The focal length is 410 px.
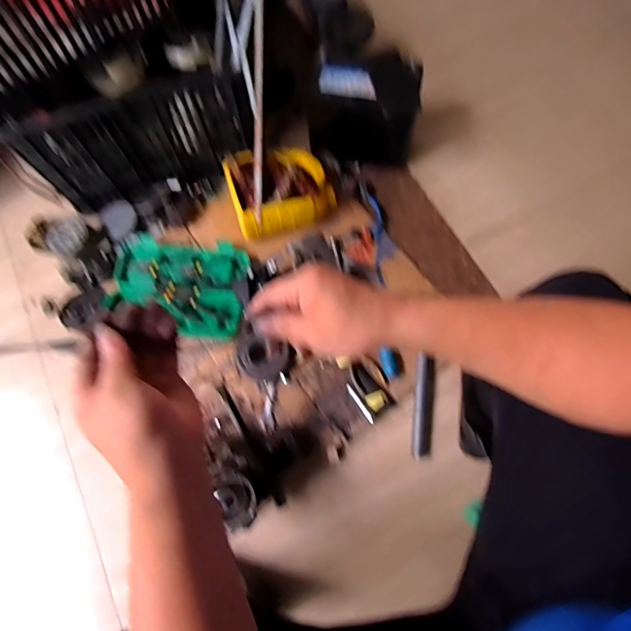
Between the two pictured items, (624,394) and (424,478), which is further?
(424,478)

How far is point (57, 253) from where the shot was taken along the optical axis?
946 millimetres

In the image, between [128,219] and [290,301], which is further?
[128,219]

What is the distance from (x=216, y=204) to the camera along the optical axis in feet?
3.355

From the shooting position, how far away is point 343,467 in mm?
811

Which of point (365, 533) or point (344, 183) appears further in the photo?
point (344, 183)

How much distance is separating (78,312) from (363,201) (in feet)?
2.335

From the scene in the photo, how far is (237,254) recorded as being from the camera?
93.6cm

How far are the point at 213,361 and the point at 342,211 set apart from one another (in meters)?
0.462

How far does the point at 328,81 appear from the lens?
860mm

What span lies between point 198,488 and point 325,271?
190 mm

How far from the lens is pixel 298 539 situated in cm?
76.9

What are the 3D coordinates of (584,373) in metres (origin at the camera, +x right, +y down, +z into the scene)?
(0.200, 0.043, 0.308)

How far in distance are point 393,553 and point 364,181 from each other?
2.662 feet

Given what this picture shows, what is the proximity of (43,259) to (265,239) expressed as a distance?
0.549m

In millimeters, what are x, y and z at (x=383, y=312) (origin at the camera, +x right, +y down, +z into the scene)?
(53, -3, 321)

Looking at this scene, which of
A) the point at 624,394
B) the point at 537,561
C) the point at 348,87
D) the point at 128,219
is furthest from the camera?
the point at 128,219

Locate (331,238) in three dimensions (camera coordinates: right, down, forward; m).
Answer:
(0.037, -0.178, 0.954)

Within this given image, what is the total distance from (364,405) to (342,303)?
54.2cm

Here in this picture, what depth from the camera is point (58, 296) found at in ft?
3.170

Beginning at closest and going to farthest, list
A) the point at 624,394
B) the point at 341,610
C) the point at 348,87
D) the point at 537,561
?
the point at 624,394 → the point at 537,561 → the point at 341,610 → the point at 348,87

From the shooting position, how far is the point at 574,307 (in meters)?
0.309

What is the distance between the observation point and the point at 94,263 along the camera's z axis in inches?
37.60
